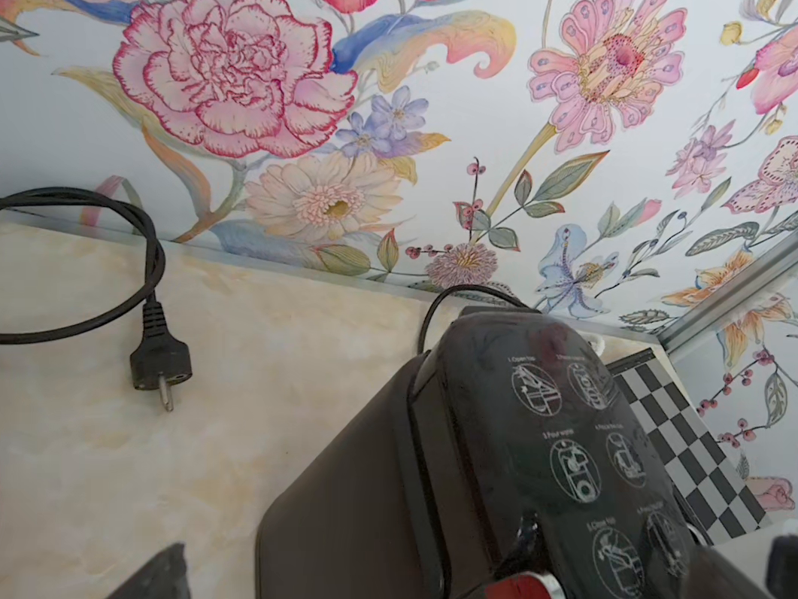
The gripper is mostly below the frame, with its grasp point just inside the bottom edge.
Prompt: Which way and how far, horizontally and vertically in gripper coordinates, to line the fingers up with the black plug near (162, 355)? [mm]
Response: left by 187 millimetres, down by 102 millimetres

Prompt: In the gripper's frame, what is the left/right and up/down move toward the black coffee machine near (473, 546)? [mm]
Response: right by 12 millimetres, down by 68 millimetres

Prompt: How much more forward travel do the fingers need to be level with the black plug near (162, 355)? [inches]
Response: 8.9 inches

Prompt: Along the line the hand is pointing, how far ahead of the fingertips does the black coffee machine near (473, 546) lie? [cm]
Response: 5.9 centimetres

